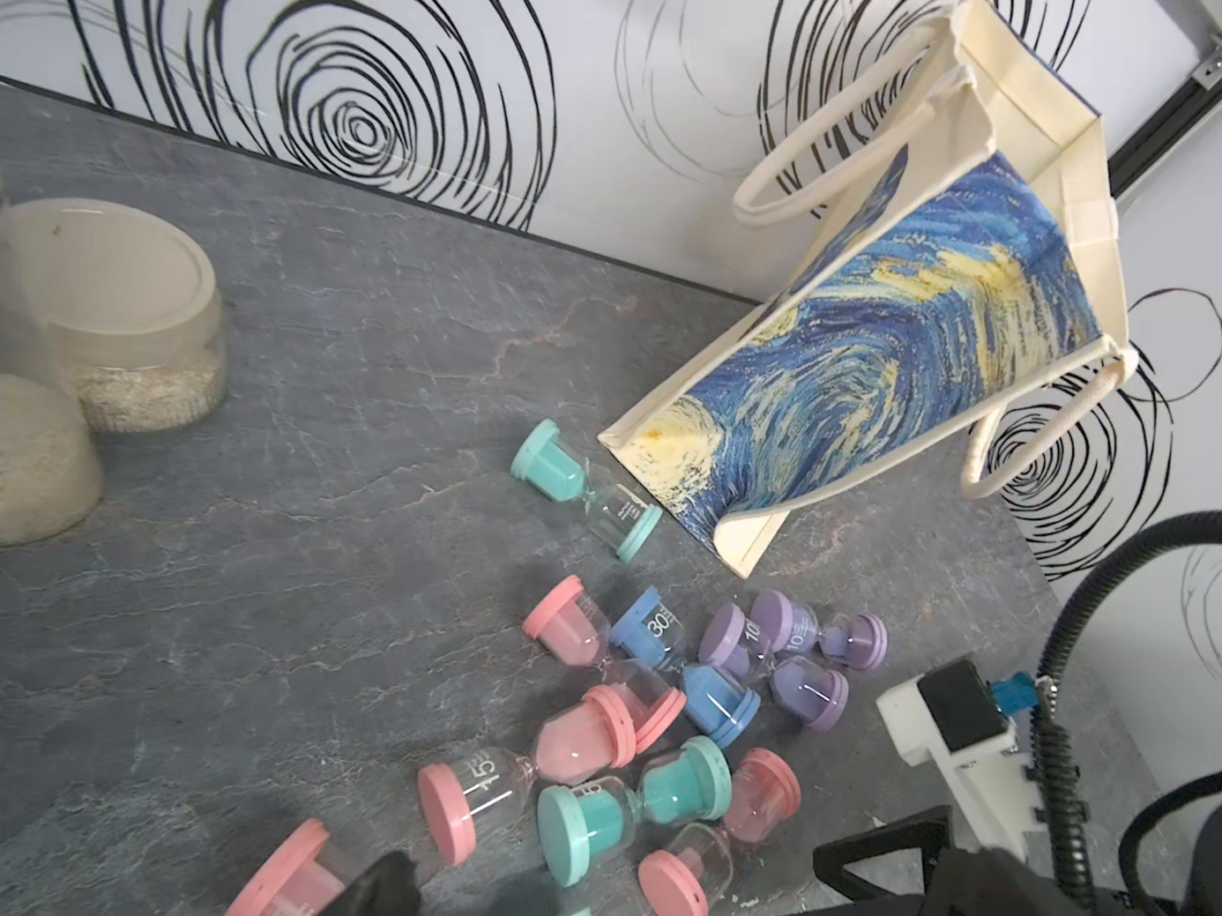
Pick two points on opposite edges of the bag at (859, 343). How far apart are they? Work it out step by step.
Physical span ≈ 44.3 cm
Opposite edges: (671, 511), (1101, 130)
Span in pixels = √((1101 − 671)² + (511 − 130)²) = 575 px
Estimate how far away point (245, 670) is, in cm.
28.5
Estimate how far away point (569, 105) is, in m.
0.51
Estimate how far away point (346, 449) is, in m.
0.36
